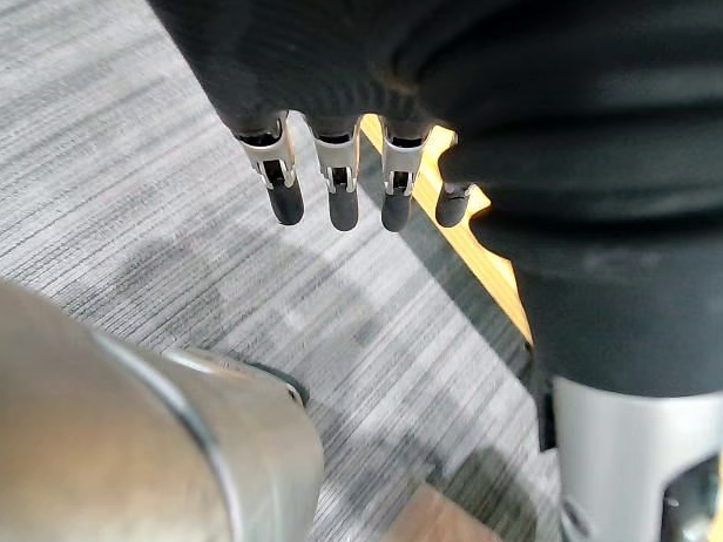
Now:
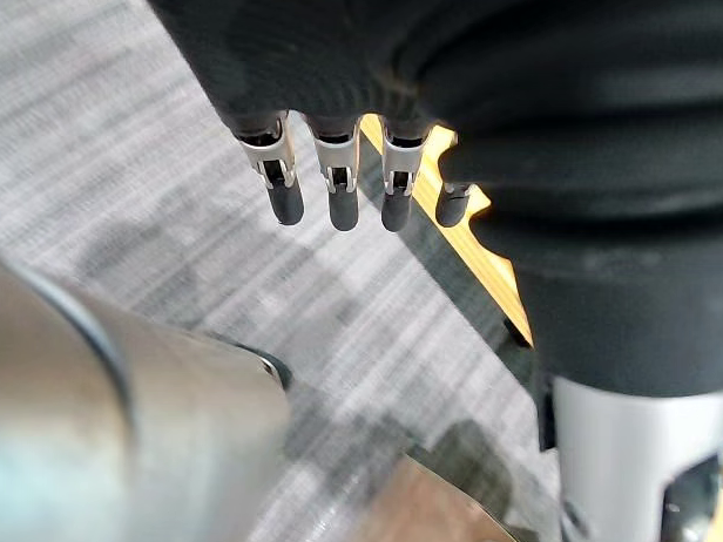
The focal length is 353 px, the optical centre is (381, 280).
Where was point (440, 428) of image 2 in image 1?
[459, 455]
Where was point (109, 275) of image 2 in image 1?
[137, 293]
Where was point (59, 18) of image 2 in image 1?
[97, 47]
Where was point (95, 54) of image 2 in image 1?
[130, 82]
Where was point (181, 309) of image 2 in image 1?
[203, 326]
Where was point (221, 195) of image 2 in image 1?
[244, 215]
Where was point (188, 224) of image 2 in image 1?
[212, 244]
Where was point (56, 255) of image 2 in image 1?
[87, 272]
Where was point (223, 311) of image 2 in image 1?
[243, 329]
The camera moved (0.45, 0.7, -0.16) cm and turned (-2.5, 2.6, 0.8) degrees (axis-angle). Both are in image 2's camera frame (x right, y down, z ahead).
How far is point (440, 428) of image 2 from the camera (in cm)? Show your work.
In image 1: (459, 455)
Lens distortion: small
Without the rotation = (459, 455) rotated by (2.5, -2.6, -0.8) degrees = (443, 434)
Disparity in y = 434 − 428 = 6 px, too small to triangulate
Estimated depth ≈ 57.9 cm
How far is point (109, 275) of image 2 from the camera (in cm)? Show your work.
In image 1: (137, 293)
Lens distortion: small
Without the rotation = (137, 293) rotated by (2.5, -2.6, -0.8) degrees = (113, 281)
Disparity in y = 281 − 275 = 6 px, too small to triangulate
Estimated depth ≈ 45.5 cm
